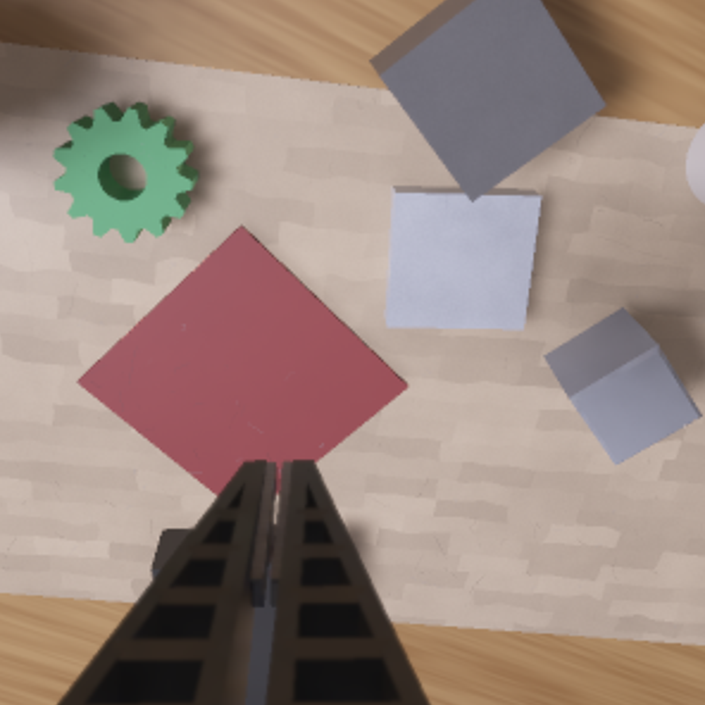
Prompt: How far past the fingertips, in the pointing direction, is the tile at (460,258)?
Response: 4.4in

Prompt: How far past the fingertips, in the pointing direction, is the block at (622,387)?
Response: 3.5in

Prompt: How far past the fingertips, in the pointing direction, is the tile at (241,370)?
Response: 4.6in

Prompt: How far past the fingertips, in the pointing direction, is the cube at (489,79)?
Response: 3.1in

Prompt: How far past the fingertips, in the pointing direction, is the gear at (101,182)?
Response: 4.2in

